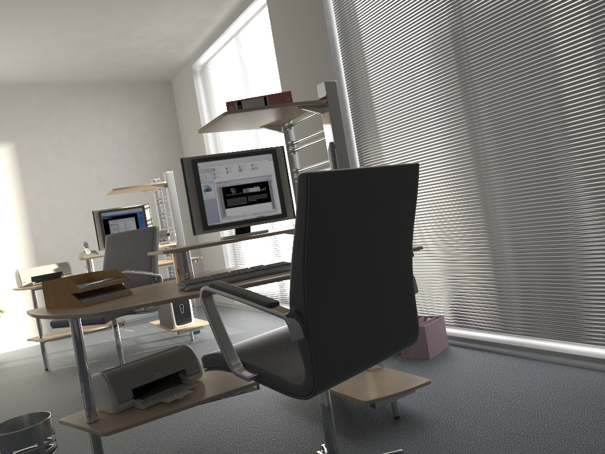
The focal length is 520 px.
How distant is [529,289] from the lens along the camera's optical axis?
110 inches

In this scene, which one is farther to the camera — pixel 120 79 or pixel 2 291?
pixel 120 79

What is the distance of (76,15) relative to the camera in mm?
4563

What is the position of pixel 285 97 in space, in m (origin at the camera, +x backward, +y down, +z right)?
(-2.53, -0.63, -0.08)

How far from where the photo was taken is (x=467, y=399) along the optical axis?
236 cm

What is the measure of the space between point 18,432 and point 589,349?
8.33 feet

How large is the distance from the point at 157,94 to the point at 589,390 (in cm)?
607

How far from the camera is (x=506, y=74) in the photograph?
2.72 metres

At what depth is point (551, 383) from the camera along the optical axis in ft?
7.81

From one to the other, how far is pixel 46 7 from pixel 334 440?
168 inches

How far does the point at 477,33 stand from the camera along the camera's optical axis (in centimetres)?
284

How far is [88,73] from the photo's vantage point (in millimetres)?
6113

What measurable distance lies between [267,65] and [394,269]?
3672 millimetres

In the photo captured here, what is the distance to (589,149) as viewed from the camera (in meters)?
2.42

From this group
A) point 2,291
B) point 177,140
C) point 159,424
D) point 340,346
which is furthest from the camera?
point 177,140

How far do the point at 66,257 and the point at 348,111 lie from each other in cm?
405

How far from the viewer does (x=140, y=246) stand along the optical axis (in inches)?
149

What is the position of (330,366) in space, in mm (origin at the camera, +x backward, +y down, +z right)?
(-1397, 371, 75)

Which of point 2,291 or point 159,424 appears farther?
point 2,291

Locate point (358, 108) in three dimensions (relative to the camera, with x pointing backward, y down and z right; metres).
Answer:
(-3.81, -0.86, 0.41)

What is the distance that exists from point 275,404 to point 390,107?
2.03m

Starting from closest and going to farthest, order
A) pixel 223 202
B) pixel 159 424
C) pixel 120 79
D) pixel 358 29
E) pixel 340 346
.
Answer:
pixel 340 346 < pixel 223 202 < pixel 159 424 < pixel 358 29 < pixel 120 79

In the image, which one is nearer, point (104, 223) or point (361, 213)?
point (361, 213)
